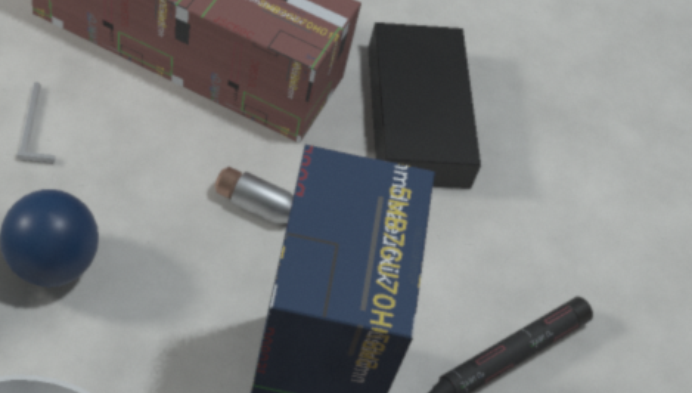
What distance is the spot at (343,127) from the camera at, in mm?
Around 794 millimeters.
How far is the plug located at (254,194) from where the picture was taken, in mm?
Around 727 millimeters.
What depth would a depth sensor at the camera report for the box located at (191,6), in mm?
Around 733 millimeters.
